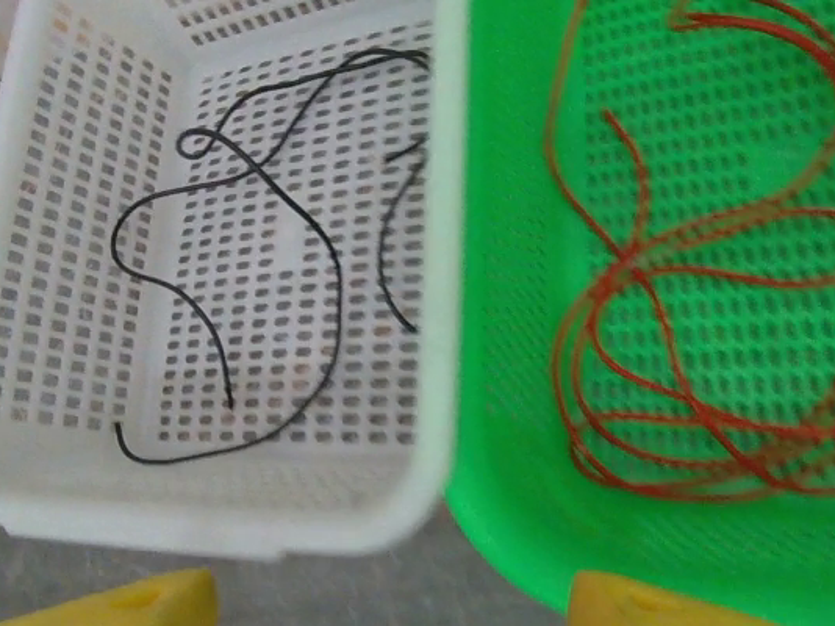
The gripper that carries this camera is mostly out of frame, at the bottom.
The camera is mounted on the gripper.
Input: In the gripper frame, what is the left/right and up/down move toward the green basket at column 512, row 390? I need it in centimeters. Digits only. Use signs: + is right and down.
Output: 4.7, 4.1
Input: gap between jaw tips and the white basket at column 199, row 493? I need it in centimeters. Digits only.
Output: 19.3
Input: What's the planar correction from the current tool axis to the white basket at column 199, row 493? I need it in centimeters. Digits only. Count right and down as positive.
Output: -8.5, 9.2
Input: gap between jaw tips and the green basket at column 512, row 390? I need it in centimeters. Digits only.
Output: 15.9
